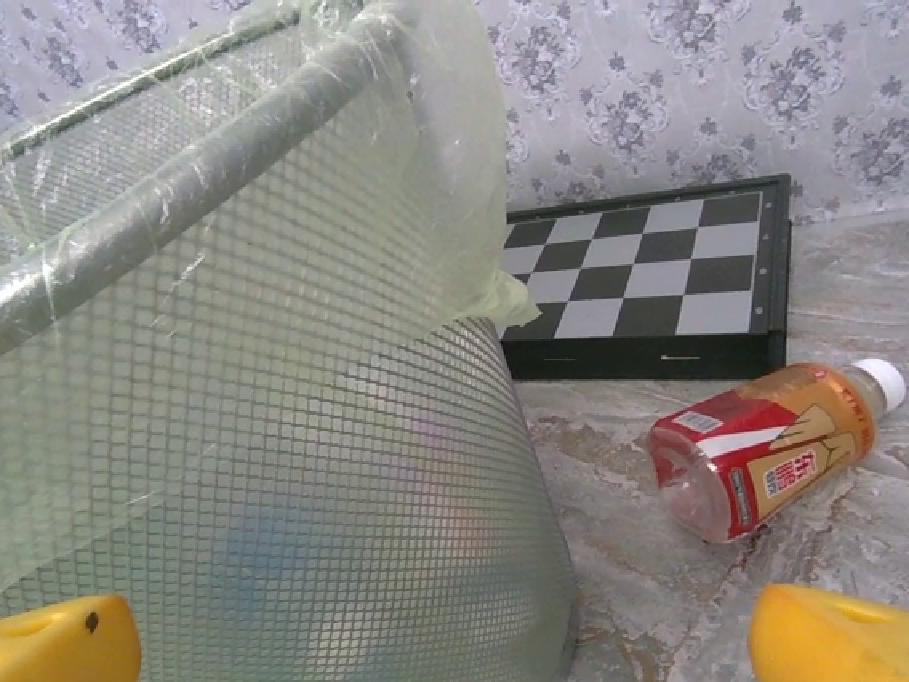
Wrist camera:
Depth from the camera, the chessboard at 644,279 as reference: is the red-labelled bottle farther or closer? closer
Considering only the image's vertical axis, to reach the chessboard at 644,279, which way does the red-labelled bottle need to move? up
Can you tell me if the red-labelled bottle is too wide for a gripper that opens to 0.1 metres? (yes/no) no
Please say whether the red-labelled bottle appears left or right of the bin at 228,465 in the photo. right
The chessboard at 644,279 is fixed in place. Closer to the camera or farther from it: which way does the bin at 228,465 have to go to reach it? farther
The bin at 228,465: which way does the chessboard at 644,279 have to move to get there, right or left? left
